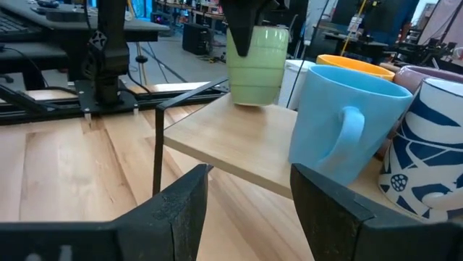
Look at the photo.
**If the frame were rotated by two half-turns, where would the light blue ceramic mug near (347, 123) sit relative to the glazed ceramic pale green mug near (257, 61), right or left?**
Right

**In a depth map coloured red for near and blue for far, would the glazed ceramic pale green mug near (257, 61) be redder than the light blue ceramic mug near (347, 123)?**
No

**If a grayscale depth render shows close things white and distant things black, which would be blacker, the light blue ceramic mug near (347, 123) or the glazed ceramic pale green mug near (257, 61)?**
The glazed ceramic pale green mug

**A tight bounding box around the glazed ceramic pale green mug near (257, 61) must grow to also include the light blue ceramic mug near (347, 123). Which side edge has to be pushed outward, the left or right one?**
Right

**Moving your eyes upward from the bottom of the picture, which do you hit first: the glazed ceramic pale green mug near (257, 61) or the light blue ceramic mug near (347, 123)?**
The light blue ceramic mug

